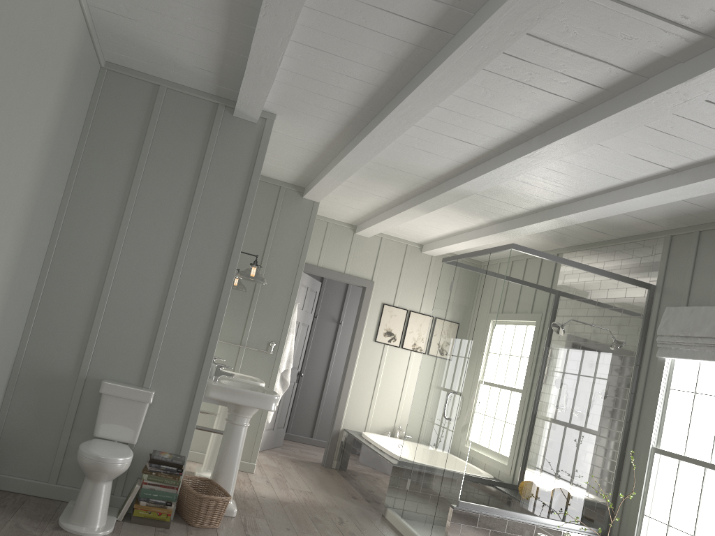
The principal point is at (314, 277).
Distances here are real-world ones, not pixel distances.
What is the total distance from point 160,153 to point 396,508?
3473 mm

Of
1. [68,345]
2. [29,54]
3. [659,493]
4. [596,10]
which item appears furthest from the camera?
[659,493]

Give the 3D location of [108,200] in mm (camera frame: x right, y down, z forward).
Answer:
(-1333, -499, 4000)

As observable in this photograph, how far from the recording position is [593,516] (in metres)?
4.50

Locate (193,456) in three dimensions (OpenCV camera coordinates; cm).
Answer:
(-112, 165, 571)

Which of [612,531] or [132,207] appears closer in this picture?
[132,207]

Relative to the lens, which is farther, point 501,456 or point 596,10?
point 501,456

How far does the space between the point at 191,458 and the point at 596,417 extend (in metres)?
3.48

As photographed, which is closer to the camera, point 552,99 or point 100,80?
point 552,99

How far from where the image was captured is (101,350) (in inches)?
155

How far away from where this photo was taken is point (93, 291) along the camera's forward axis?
3.95 metres

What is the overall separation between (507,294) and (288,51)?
7.69 ft

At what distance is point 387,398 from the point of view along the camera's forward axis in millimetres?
7213

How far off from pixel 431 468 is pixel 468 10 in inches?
136

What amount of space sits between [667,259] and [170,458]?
3.84m

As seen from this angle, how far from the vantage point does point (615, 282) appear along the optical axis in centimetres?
465

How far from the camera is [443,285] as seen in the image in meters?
5.52

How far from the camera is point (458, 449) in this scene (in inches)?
176

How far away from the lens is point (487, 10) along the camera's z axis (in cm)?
243

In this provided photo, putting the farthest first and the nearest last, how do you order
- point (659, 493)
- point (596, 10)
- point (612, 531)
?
point (612, 531), point (659, 493), point (596, 10)

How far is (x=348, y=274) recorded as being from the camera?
23.6 feet

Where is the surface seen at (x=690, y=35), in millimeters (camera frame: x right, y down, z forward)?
(1434, -922, 2353)

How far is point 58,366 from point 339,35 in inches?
103
